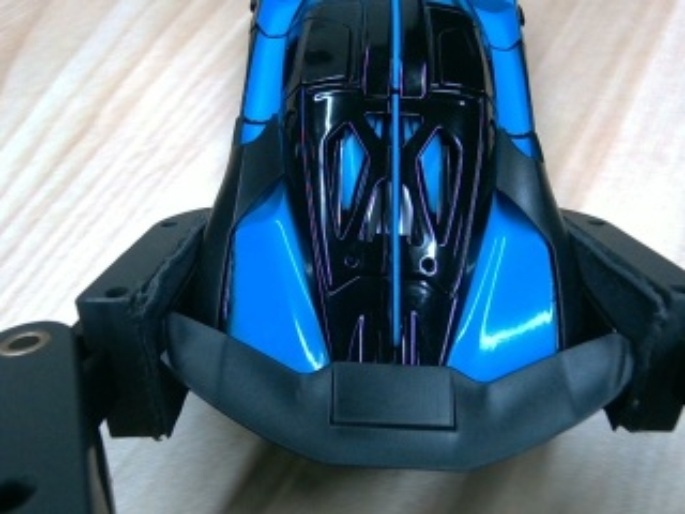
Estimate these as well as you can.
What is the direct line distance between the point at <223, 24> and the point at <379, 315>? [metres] 0.120 m
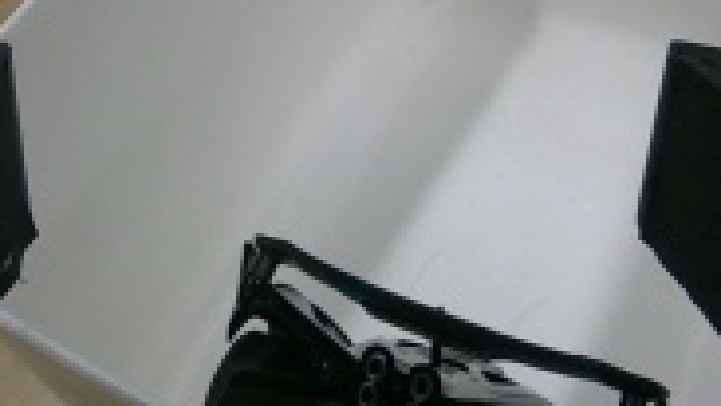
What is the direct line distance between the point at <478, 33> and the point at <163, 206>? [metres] 0.162 m
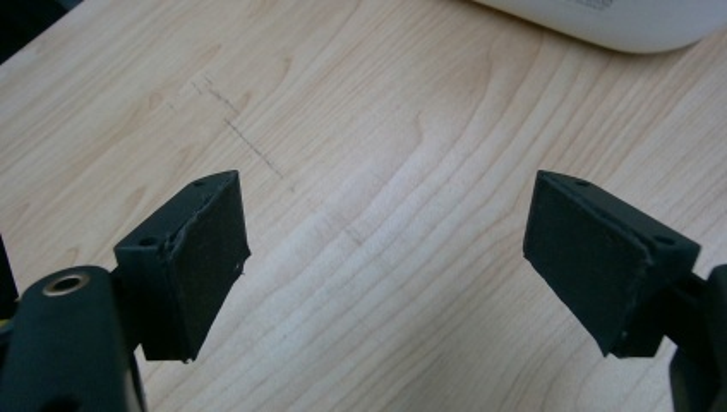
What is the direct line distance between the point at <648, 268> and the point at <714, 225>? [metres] 0.104 m
